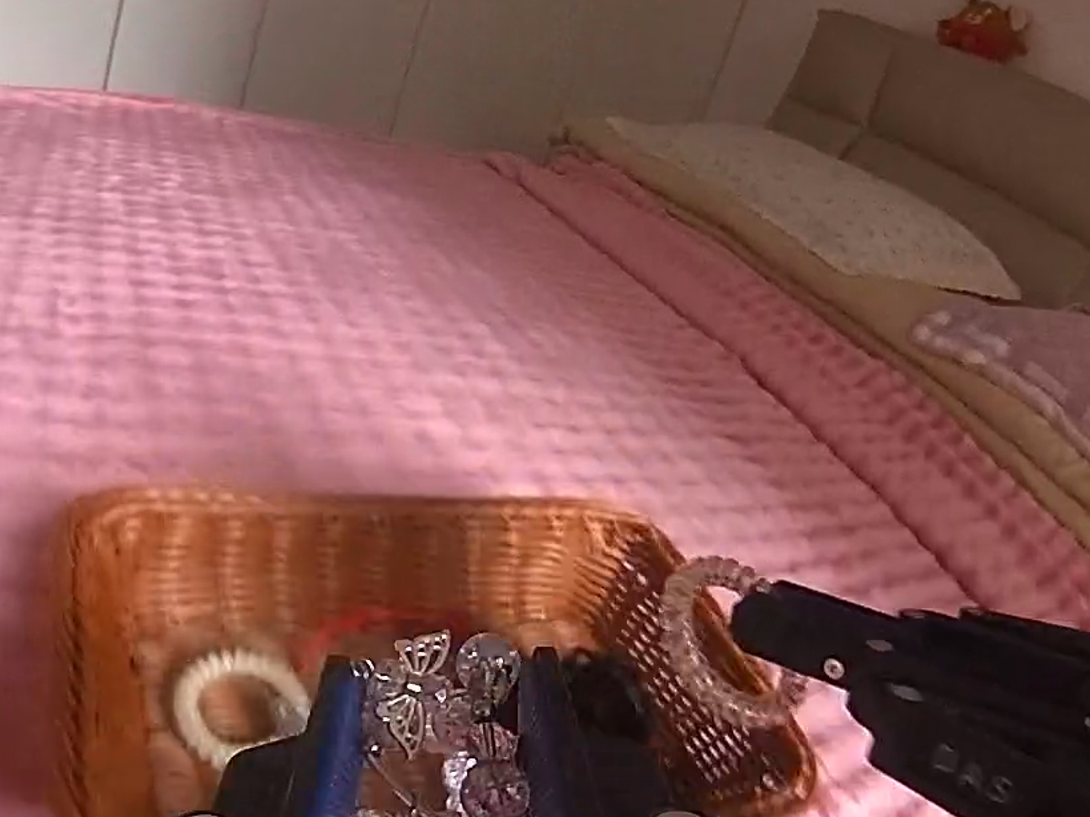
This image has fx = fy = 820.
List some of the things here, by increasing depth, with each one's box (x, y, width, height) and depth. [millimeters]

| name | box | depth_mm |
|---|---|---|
| white spiral hair tie | [170, 648, 140, 125] | 304 |
| white pillow | [607, 118, 414, 183] | 1066 |

